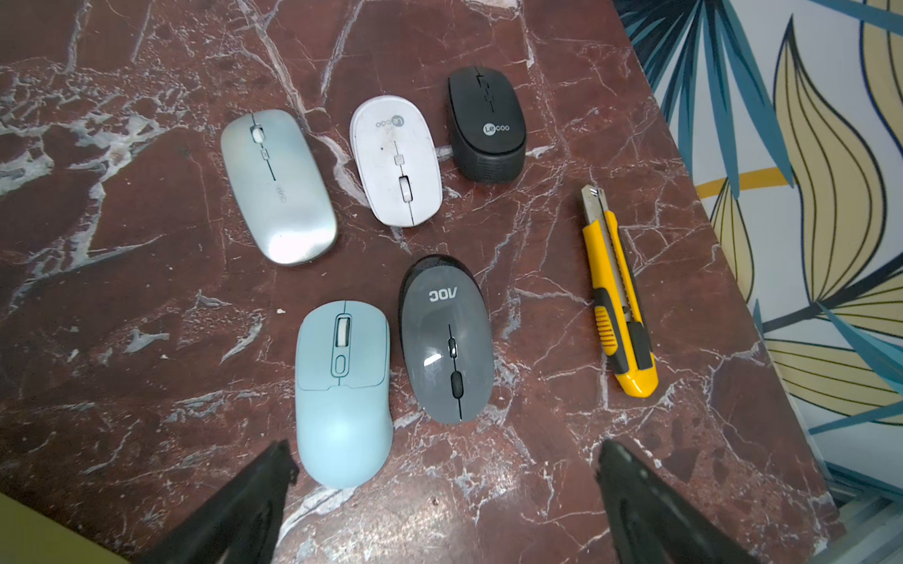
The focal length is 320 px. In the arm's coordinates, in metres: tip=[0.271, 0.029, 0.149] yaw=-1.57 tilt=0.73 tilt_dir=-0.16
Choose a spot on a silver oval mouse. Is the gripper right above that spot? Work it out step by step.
Silver oval mouse: at (271, 167)
Going straight down, the gripper lands at: (418, 406)
Error right in the image ≈ -0.106 m
Error up in the image ≈ 0.147 m
Image right, in the arm's axes = (cos(yaw), sin(yaw)) = (cos(-1.57), sin(-1.57)) = (0.001, -1.000)
Image up, in the arm's axes = (-sin(yaw), cos(yaw)) = (1.000, 0.001)
Move = error right · image right + error up · image up = -0.106 · (0.001, -1.000) + 0.147 · (1.000, 0.001) = (0.147, 0.106) m
New position = tip + move = (0.271, 0.029) + (0.147, 0.106) = (0.418, 0.135) m
Length of the move = √(0.147² + 0.106²) = 0.181 m
Lined up (within 0.02 m)? 0.181 ≥ 0.02, so no
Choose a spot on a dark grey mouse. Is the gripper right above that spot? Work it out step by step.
Dark grey mouse: at (443, 318)
Going straight down, the gripper lands at: (418, 406)
Error right in the image ≈ 0.013 m
Error up in the image ≈ 0.054 m
Image right, in the arm's axes = (cos(yaw), sin(yaw)) = (cos(-1.57), sin(-1.57)) = (0.001, -1.000)
Image up, in the arm's axes = (-sin(yaw), cos(yaw)) = (1.000, 0.001)
Move = error right · image right + error up · image up = 0.013 · (0.001, -1.000) + 0.054 · (1.000, 0.001) = (0.054, -0.013) m
New position = tip + move = (0.271, 0.029) + (0.054, -0.013) = (0.325, 0.016) m
Length of the move = √(0.054² + (-0.013)²) = 0.056 m
Lined up (within 0.02 m)? 0.056 ≥ 0.02, so no
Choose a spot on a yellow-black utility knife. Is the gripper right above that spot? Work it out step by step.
Yellow-black utility knife: at (619, 318)
Going straight down, the gripper lands at: (418, 406)
Error right in the image ≈ 0.151 m
Error up in the image ≈ 0.059 m
Image right, in the arm's axes = (cos(yaw), sin(yaw)) = (cos(-1.57), sin(-1.57)) = (0.001, -1.000)
Image up, in the arm's axes = (-sin(yaw), cos(yaw)) = (1.000, 0.001)
Move = error right · image right + error up · image up = 0.151 · (0.001, -1.000) + 0.059 · (1.000, 0.001) = (0.059, -0.151) m
New position = tip + move = (0.271, 0.029) + (0.059, -0.151) = (0.330, -0.122) m
Length of the move = √(0.059² + (-0.151)²) = 0.162 m
Lined up (within 0.02 m)? 0.162 ≥ 0.02, so no
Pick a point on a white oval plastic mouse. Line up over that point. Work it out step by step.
White oval plastic mouse: at (393, 149)
Going straight down, the gripper lands at: (418, 406)
Error right in the image ≈ -0.024 m
Error up in the image ≈ 0.165 m
Image right, in the arm's axes = (cos(yaw), sin(yaw)) = (cos(-1.57), sin(-1.57)) = (0.001, -1.000)
Image up, in the arm's axes = (-sin(yaw), cos(yaw)) = (1.000, 0.001)
Move = error right · image right + error up · image up = -0.024 · (0.001, -1.000) + 0.165 · (1.000, 0.001) = (0.165, 0.024) m
New position = tip + move = (0.271, 0.029) + (0.165, 0.024) = (0.436, 0.053) m
Length of the move = √(0.165² + 0.024²) = 0.167 m
Already lined up (within 0.02 m)? 0.167 ≥ 0.02, so no
